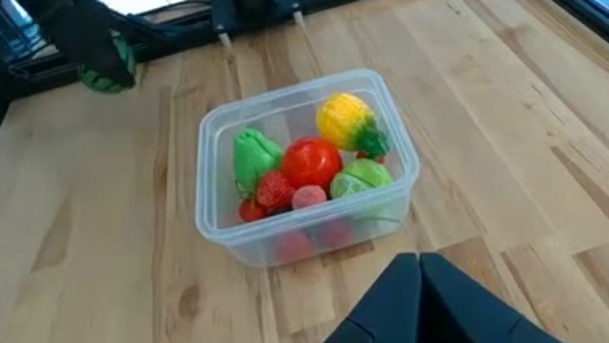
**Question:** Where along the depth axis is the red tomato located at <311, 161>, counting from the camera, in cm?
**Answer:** The depth of the red tomato located at <311, 161> is 43.2 cm.

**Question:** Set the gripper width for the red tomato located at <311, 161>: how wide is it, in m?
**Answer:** A grasp on the red tomato located at <311, 161> requires a jaw opening of about 0.050 m.

